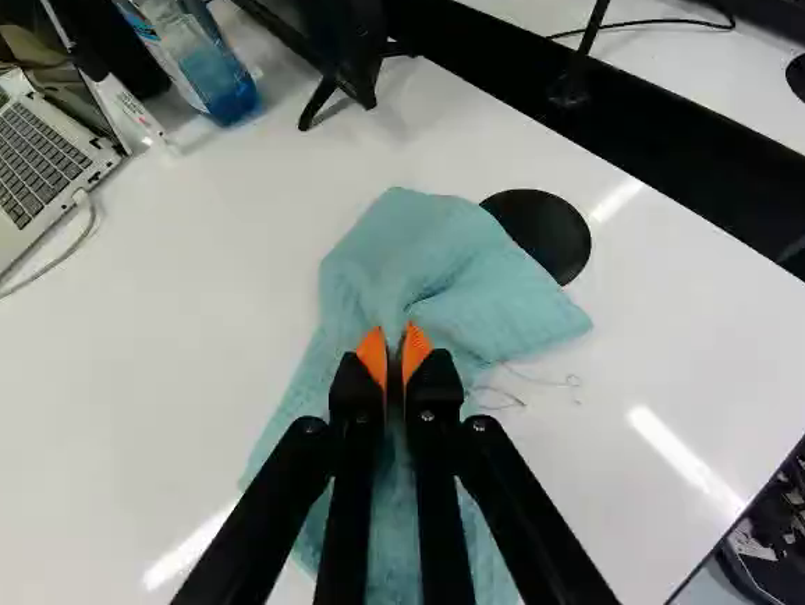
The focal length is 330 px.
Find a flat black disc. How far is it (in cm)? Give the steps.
Location: (542, 234)
Opposite edges: (507, 189), (586, 264)
Size in pixels = √((586 − 507)² + (264 − 189)²) = 109 px
True size ≈ 8.2 cm
Depth = focal length × true size / size in pixels = 330 × 8.2 / 109 = 24.8 cm
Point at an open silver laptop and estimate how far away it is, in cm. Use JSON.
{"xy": [24, 166], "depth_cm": 38.7}
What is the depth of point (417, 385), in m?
0.141
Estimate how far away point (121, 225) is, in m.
0.330
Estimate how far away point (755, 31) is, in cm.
28.8
